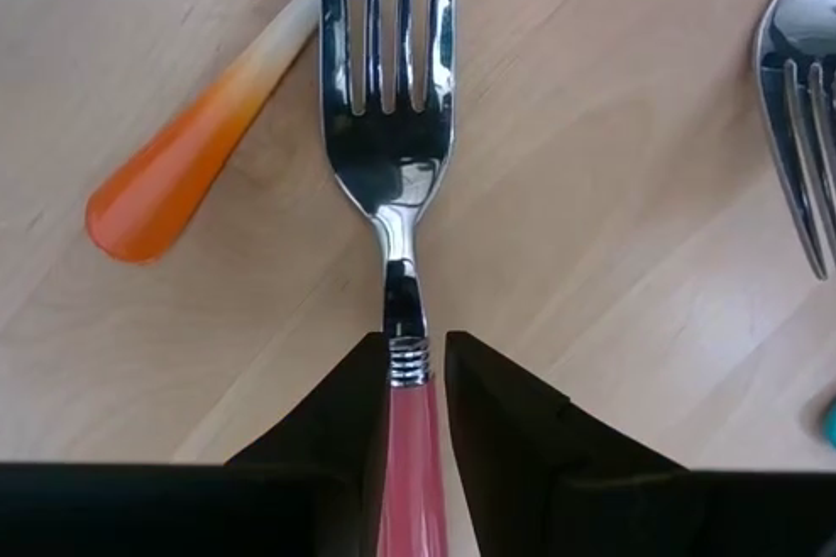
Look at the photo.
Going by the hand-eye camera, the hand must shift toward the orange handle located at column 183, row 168 up.
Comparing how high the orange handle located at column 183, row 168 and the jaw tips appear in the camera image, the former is higher.
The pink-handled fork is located 5.0 centimeters from the end effector's fingertips.
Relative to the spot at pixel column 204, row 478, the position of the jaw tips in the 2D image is higher.
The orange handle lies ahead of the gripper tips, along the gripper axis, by 1.2 centimeters.
